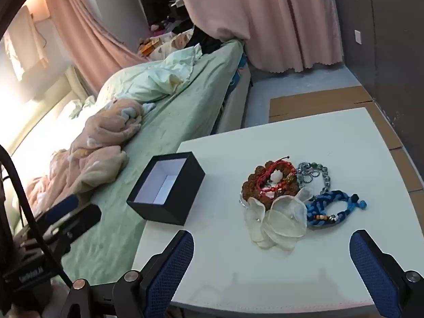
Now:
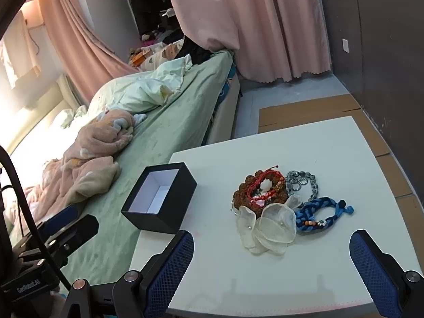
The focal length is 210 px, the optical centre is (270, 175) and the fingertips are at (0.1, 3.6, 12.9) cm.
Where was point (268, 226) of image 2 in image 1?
[278, 219]
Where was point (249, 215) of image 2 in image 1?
[258, 207]
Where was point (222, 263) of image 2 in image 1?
[228, 257]
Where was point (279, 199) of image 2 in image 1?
[290, 192]
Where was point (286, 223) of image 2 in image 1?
[296, 216]
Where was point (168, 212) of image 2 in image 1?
[174, 203]
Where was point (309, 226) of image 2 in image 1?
[320, 220]
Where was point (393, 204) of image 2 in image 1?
[407, 198]
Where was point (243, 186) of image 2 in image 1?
[253, 176]
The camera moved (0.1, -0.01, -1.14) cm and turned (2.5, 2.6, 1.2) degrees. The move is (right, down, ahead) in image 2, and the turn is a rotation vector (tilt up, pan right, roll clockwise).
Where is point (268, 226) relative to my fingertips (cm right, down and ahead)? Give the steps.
Match in image 1: (278, 219)
Lens distortion: small
With the camera's turn undone = (278, 219) rotated by (-2.5, -2.6, -1.2) degrees = (270, 229)
Disparity in y = 229 - 226 = 3 px, too small to triangulate
Depth ~ 27.1 cm
Right of the camera = (x - centre x) * depth / focal length = (268 - 270) * 27.1 / 210 = -0.3 cm
Down from the camera = (y - centre y) * depth / focal length = (226 - 175) * 27.1 / 210 = 6.6 cm
Offset = (right, down, depth) - fingertips = (-0.3, 6.6, 27.1) - (0.1, 3.6, 12.9) = (-0.4, 3.0, 14.2) cm
Between the fingers? no
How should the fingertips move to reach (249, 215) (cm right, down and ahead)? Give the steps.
Match in image 1: (258, 207)
Lens distortion: small
With the camera's turn undone = (258, 207) rotated by (-2.5, -2.6, -1.2) degrees = (249, 217)
Disparity in y = 217 - 215 = 2 px, too small to triangulate
Depth ~ 27.1 cm
Right of the camera = (x - centre x) * depth / focal length = (249 - 270) * 27.1 / 210 = -2.7 cm
Down from the camera = (y - centre y) * depth / focal length = (215 - 175) * 27.1 / 210 = 5.2 cm
Offset = (right, down, depth) - fingertips = (-2.7, 5.2, 27.1) - (0.1, 3.6, 12.9) = (-2.8, 1.6, 14.2) cm
Between the fingers? no
